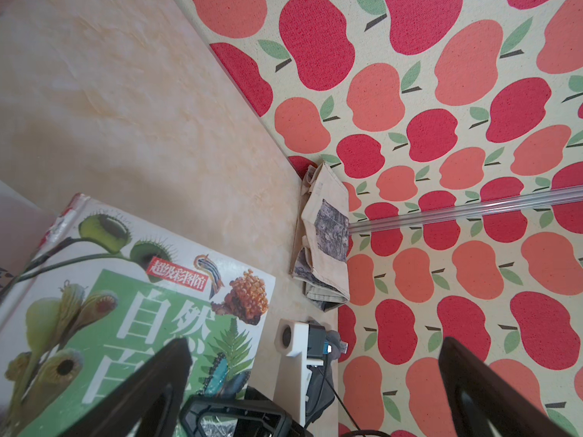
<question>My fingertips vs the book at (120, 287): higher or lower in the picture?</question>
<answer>The fingertips are lower in the picture.</answer>
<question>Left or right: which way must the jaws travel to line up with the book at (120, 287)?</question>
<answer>The answer is left.</answer>
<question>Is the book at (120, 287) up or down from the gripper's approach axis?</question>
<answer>Move the gripper down.</answer>
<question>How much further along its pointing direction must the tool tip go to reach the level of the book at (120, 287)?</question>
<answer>Roughly 2.7 inches.</answer>
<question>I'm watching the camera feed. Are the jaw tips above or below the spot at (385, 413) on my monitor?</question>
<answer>The jaw tips appear above the spot at (385, 413) in the image.</answer>
